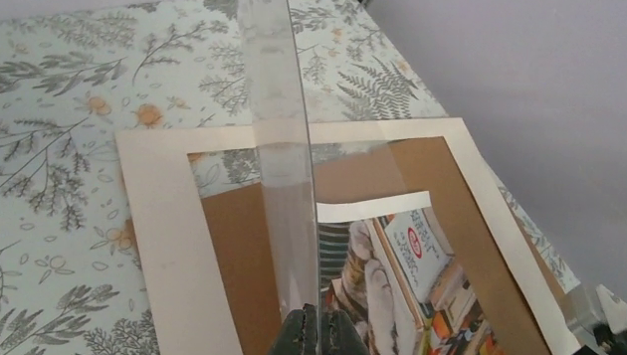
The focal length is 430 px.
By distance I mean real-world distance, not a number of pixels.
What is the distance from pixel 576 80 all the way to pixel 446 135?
6.28 inches

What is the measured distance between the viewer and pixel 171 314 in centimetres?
27.8

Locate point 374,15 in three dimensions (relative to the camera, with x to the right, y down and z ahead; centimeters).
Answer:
(9.0, -24.0, 63.7)

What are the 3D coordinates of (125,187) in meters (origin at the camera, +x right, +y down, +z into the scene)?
(-0.133, 0.007, 0.304)

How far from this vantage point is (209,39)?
0.41 meters

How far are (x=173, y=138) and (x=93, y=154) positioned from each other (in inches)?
2.40

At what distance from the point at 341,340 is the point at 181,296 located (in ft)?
0.79

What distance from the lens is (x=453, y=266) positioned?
42.0 cm

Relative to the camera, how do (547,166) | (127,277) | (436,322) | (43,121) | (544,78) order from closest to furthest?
(127,277) < (43,121) < (436,322) < (544,78) < (547,166)

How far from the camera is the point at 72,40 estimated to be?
1.112 ft

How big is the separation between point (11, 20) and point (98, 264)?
204mm

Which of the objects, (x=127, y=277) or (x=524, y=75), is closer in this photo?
(x=127, y=277)

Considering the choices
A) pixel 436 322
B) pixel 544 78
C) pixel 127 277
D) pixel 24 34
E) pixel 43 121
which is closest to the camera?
pixel 127 277

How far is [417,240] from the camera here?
415mm

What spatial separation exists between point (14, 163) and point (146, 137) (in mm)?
88

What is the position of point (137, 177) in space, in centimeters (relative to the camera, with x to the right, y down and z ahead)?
(-12.8, 0.0, 31.1)

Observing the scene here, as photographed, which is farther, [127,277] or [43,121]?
[43,121]

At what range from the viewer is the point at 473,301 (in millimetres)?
410

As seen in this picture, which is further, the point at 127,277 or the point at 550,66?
the point at 550,66

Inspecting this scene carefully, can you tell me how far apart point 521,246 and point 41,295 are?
0.46m

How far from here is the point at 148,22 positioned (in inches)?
15.16

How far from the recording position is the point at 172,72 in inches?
14.62

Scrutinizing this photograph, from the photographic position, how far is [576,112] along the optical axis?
50.9cm
